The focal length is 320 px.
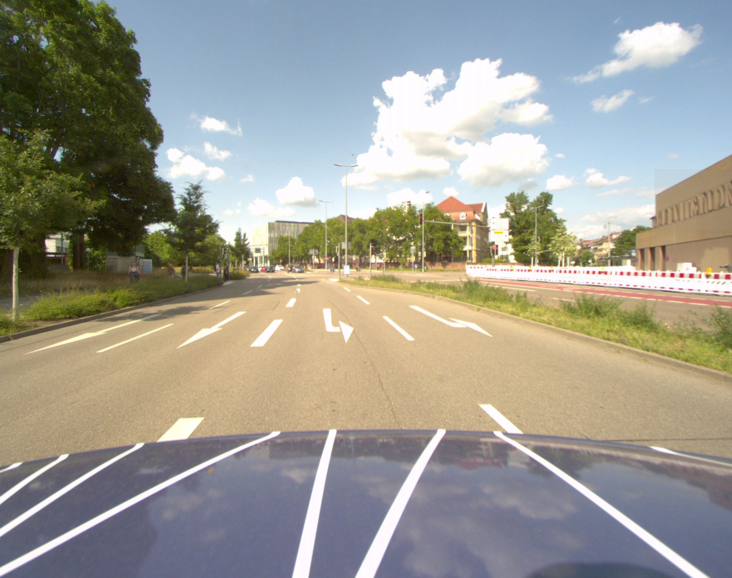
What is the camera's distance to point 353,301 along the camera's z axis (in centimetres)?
1428

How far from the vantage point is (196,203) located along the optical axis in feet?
61.3

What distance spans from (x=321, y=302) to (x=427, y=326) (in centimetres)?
664

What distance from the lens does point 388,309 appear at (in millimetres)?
11726

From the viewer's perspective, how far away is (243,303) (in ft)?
46.9

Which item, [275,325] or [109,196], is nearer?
[275,325]

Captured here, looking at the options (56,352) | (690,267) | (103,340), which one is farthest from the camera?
(690,267)

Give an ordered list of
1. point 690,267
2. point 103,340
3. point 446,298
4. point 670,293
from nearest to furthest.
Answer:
point 103,340 → point 446,298 → point 670,293 → point 690,267

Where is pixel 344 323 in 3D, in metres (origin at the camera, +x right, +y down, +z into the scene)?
(-0.66, 0.96, 9.19)

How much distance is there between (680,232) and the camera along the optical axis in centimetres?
2686

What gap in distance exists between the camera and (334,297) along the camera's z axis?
52.7 ft

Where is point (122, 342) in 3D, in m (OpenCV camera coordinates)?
(-5.80, 1.26, 7.15)

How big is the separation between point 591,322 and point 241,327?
9058 mm

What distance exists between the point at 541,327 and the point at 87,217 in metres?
13.0

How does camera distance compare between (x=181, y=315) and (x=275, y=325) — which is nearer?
(x=275, y=325)

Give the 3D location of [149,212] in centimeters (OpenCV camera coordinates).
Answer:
(-1517, -529, 2062)

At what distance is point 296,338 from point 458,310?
608cm

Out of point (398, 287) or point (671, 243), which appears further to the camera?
point (671, 243)

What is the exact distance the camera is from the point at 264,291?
19.9m

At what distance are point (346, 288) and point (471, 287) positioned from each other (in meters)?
8.60

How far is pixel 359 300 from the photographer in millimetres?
14403

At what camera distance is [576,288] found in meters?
20.7

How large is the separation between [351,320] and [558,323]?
17.8 ft
